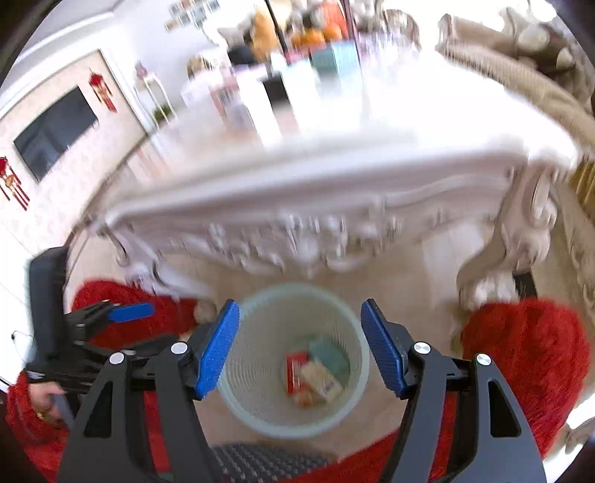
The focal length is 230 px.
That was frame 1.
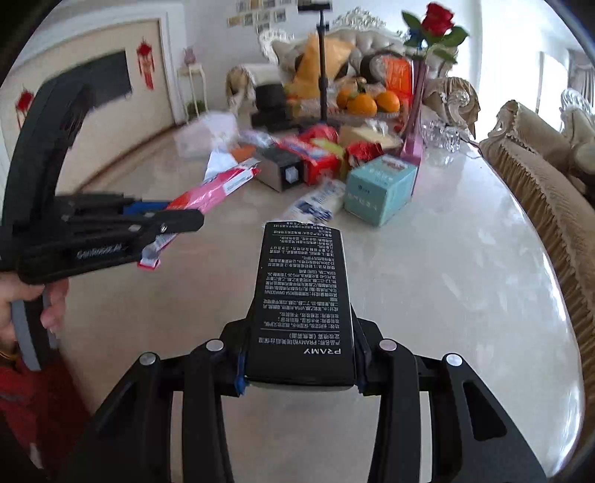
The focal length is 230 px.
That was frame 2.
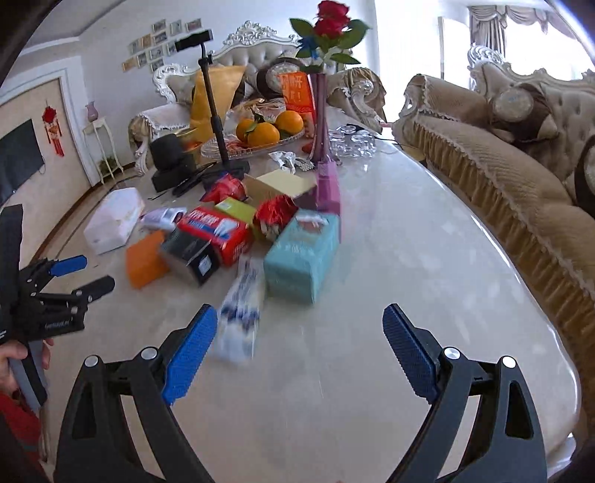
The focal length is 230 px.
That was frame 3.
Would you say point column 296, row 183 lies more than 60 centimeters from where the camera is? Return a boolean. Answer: False
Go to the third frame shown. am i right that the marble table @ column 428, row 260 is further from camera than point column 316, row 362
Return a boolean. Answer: True
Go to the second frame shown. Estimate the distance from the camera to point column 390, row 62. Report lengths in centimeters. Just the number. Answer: 48.6
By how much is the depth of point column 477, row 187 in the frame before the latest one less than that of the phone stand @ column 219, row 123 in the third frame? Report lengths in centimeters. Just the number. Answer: 10.0
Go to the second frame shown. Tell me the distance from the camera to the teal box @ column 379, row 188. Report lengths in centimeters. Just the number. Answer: 20.1
